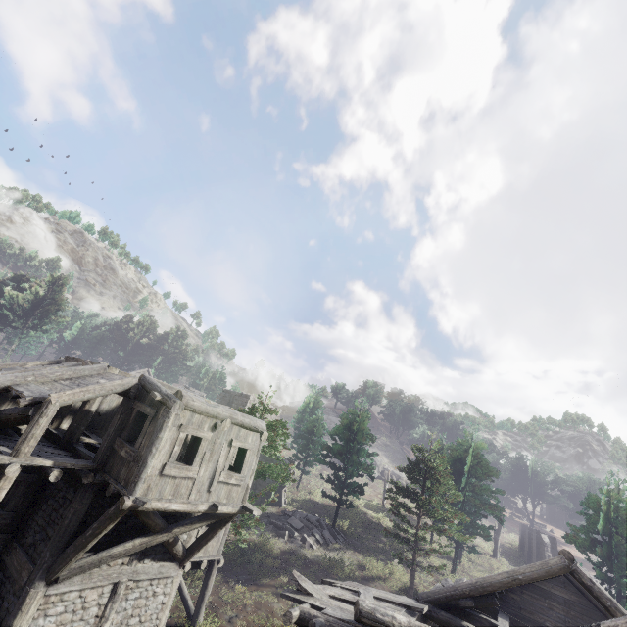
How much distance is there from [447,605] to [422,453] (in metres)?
11.1

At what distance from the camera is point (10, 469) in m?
8.02

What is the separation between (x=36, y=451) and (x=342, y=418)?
2339 centimetres

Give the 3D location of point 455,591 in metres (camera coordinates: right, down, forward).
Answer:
(4.99, 9.79, 11.05)

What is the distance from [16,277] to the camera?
41.0 m

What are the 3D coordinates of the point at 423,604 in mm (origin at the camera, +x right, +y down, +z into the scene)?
(3645, 9638, 10367)

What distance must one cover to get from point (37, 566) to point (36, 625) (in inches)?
58.8

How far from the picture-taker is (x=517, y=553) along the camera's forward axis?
4206 centimetres

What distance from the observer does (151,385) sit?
1066 centimetres

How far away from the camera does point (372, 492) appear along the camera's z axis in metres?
46.3

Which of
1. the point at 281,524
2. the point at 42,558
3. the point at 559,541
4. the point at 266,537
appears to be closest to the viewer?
the point at 42,558

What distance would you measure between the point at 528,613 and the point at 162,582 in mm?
14946

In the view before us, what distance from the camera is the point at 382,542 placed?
28.2 metres

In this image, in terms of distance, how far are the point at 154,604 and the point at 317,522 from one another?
703 inches

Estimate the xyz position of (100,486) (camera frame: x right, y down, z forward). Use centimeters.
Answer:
(-678, 550, 997)

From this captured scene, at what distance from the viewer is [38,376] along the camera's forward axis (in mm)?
10531

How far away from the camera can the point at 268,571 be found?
18844 millimetres

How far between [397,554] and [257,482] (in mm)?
13197

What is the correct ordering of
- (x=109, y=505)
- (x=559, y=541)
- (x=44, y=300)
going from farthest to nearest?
(x=559, y=541) → (x=44, y=300) → (x=109, y=505)

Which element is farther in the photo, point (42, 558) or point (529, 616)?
point (529, 616)

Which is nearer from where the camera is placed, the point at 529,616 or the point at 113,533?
the point at 113,533

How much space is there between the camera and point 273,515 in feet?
85.4

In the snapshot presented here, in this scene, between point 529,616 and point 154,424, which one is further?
point 529,616
